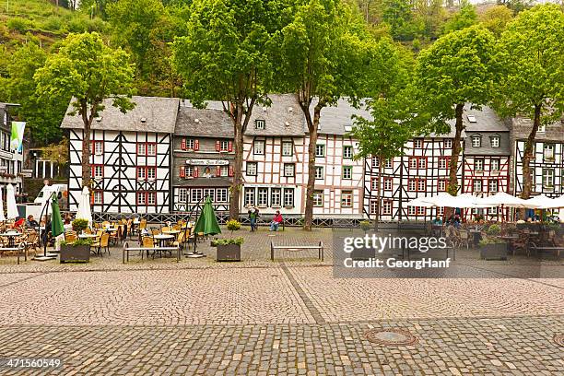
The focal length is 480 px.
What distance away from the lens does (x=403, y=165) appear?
4212 cm

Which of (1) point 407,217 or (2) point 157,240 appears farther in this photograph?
(1) point 407,217

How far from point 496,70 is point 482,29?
3.13 metres

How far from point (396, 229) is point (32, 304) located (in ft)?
62.6

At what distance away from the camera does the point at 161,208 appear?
129 feet

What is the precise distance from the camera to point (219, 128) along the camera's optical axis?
41062 mm

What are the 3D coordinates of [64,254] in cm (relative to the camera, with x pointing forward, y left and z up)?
(1529, 690, -212)

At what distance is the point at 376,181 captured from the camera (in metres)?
42.0

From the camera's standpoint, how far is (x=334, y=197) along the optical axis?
40.8 metres

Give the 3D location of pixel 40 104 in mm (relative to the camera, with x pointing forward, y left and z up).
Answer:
(53656, 26895, 9272)

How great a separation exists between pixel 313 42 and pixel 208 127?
17.3m

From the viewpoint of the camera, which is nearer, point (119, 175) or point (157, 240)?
point (157, 240)

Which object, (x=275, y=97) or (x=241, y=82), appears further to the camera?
(x=275, y=97)

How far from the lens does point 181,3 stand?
237 feet

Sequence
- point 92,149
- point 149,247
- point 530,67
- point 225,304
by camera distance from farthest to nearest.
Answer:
point 92,149
point 530,67
point 149,247
point 225,304

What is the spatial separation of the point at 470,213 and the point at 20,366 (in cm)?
4165

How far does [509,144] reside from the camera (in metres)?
42.8

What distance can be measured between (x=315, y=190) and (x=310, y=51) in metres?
16.3

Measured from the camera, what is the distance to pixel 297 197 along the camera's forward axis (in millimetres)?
40344

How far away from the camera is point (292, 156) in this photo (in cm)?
4034

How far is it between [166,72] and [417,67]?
35.1 metres

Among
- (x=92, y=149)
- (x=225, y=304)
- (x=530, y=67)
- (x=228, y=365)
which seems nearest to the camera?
(x=228, y=365)

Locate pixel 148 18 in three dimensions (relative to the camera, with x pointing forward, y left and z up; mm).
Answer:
(64000, 17659, 22425)
